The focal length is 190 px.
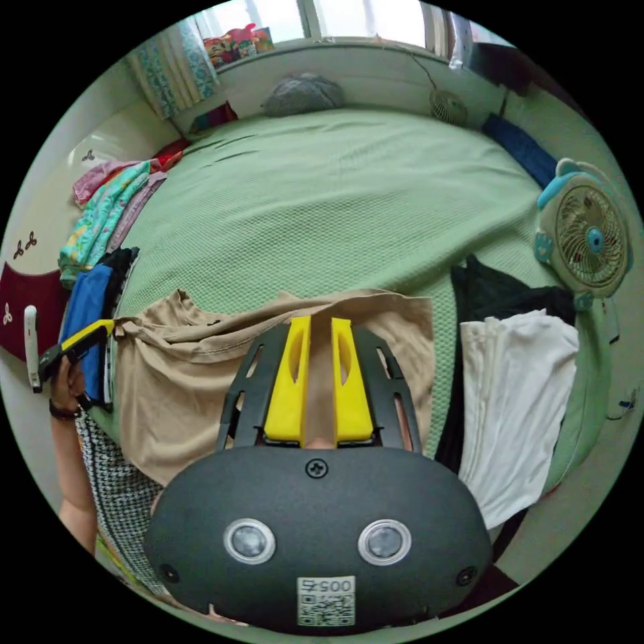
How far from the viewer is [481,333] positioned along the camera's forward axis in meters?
0.163

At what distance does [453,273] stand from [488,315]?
7.7cm

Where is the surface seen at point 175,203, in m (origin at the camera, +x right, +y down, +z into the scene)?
(-0.460, -0.380, 0.398)

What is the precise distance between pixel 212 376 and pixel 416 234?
375mm

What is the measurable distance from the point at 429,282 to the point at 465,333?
0.292 feet

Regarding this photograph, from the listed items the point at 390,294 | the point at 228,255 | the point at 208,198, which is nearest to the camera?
the point at 390,294

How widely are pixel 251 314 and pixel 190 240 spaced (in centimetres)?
26.2

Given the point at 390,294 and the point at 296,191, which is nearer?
the point at 390,294

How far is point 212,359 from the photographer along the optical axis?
0.225m

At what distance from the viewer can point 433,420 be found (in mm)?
187

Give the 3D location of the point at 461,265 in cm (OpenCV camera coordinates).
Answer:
(20.1, -8.9, 22.3)

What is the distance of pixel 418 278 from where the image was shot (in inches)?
8.82

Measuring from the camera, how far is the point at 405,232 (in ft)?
0.865

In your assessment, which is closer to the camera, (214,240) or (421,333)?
(421,333)

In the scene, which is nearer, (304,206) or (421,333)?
(421,333)

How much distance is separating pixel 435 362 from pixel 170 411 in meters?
0.395

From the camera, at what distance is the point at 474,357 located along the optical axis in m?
0.166

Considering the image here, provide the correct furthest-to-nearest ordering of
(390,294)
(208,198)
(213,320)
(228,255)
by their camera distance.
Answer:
(208,198), (228,255), (213,320), (390,294)

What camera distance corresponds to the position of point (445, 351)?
0.674ft

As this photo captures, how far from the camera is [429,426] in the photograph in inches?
7.20

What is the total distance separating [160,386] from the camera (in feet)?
0.763

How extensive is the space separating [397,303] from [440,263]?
0.097 m

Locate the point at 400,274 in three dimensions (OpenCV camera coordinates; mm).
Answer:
(97, -66, 221)
